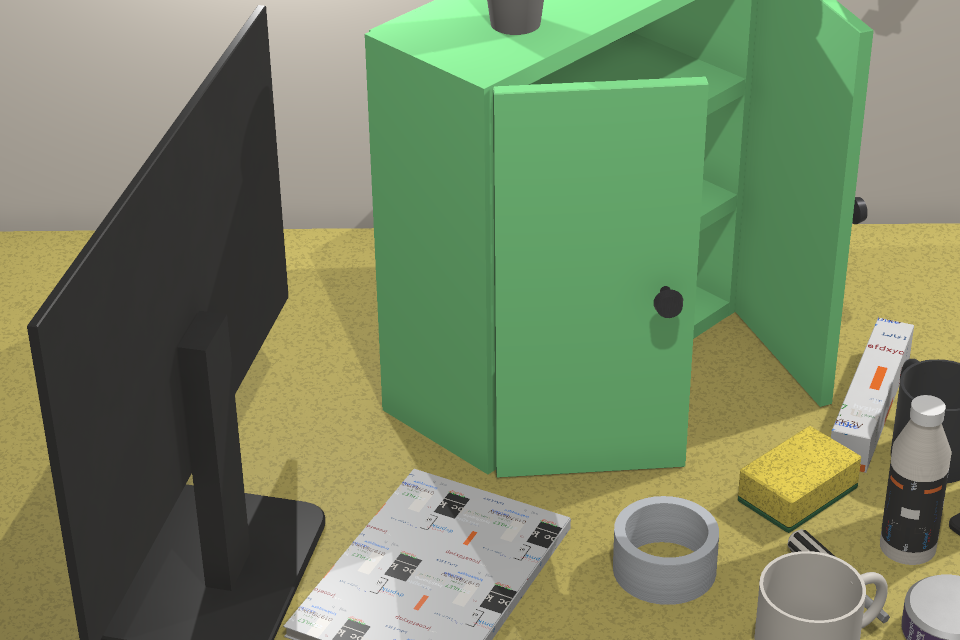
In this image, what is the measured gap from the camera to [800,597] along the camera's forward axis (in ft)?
5.916

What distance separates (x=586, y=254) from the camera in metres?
1.857

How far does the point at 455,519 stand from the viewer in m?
1.931

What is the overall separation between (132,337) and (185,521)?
376 millimetres

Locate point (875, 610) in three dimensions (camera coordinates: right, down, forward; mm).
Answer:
(348, 256, 1793)

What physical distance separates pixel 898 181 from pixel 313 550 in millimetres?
857

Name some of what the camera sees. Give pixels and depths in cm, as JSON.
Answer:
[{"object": "mug", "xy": [815, 598], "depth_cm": 180.1}, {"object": "box", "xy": [873, 389], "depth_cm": 204.2}]

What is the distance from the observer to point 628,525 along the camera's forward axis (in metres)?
1.883

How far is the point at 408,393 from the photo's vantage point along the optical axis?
2.046m

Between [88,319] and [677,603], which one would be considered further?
[677,603]

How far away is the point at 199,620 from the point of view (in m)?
1.826

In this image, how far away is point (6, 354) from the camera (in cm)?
218.1

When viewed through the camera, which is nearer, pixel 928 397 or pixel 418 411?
pixel 928 397

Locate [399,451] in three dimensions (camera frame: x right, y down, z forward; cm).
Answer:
(-8.1, 13.2, 203.8)

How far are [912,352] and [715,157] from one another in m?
0.297

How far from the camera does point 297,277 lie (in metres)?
2.297

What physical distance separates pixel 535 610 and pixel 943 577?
1.205 ft

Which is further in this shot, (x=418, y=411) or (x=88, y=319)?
(x=418, y=411)
